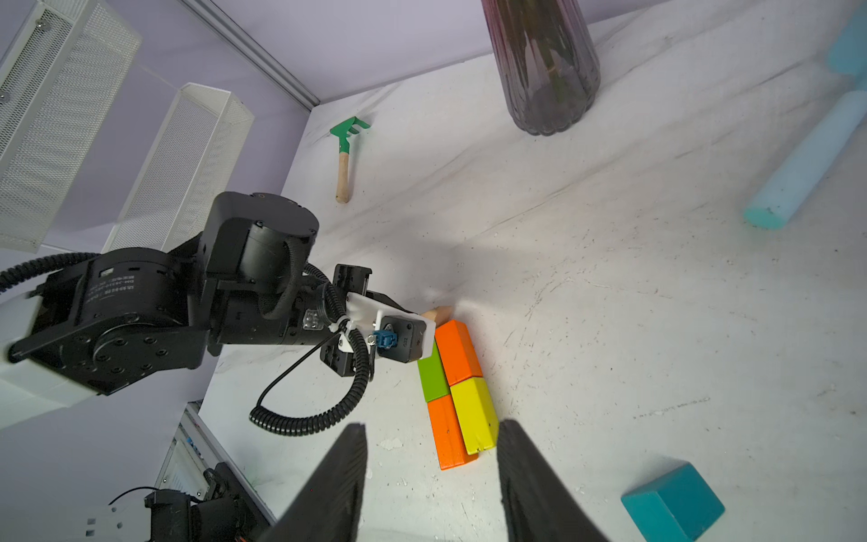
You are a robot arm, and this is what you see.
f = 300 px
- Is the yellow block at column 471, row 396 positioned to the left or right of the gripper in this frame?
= right
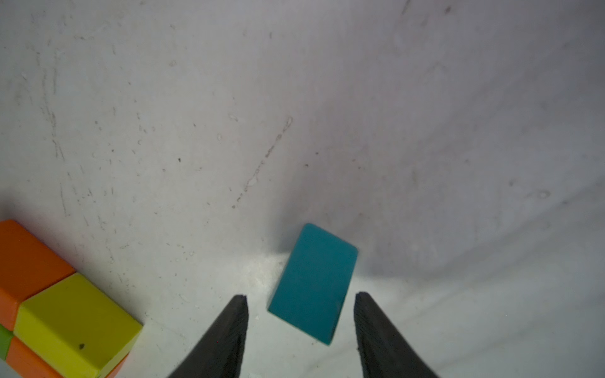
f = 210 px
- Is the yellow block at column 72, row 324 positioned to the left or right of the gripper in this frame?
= left
